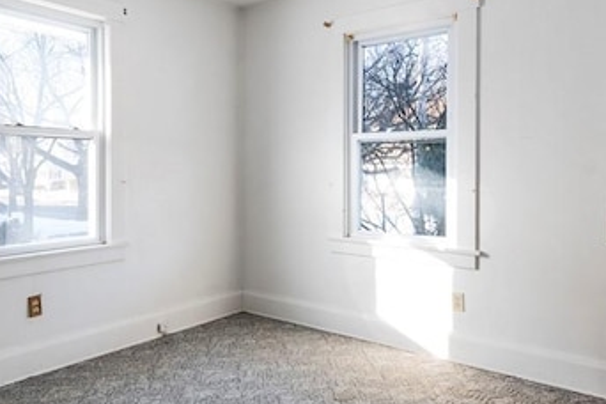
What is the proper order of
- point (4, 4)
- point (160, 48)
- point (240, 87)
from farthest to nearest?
point (240, 87) > point (160, 48) > point (4, 4)

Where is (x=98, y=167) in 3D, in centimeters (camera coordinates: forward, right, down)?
(340, -133, -22)

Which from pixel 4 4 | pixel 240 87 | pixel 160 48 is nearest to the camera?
pixel 4 4

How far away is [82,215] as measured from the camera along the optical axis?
3362 mm

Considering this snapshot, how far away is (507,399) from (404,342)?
85cm

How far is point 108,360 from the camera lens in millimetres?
3285

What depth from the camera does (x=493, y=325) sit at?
134 inches

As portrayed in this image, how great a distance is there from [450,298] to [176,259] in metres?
1.89

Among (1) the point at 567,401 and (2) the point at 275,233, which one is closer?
(1) the point at 567,401

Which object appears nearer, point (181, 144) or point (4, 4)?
point (4, 4)

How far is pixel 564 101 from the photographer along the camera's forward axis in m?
3.13

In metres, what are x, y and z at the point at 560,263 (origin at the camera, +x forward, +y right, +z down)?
(3.18, 1.38, 0.33)

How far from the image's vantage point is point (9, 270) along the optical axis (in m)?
2.86

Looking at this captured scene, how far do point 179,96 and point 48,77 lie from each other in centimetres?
102

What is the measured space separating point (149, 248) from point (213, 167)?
0.86 m

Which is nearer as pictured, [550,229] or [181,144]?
[550,229]

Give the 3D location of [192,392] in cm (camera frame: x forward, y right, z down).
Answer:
(287, -59, 100)

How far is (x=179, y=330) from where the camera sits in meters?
3.93

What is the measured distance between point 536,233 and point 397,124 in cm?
111

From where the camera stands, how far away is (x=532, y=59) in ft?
10.5

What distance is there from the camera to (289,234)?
4.27 metres

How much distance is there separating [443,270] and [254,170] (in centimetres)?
168

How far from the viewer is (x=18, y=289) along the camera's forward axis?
115 inches
